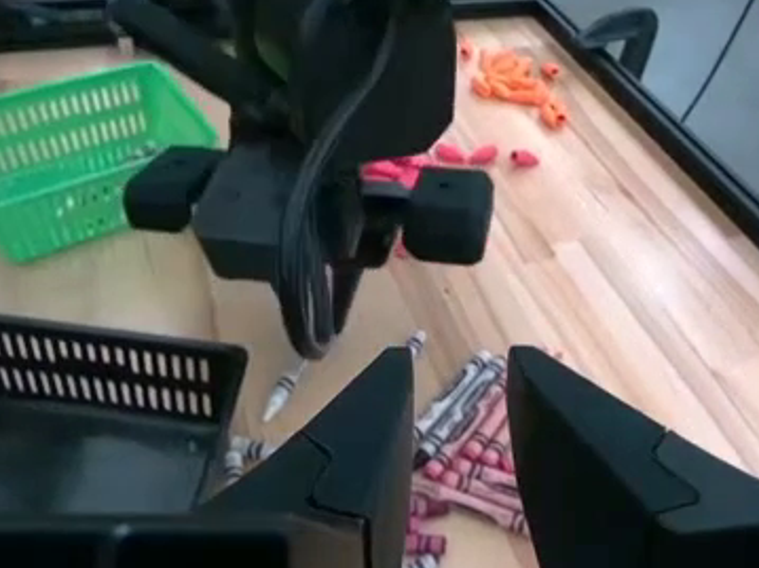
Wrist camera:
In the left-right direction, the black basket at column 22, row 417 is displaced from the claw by 205 millimetres to the left.
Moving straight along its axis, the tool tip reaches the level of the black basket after 198 millimetres.
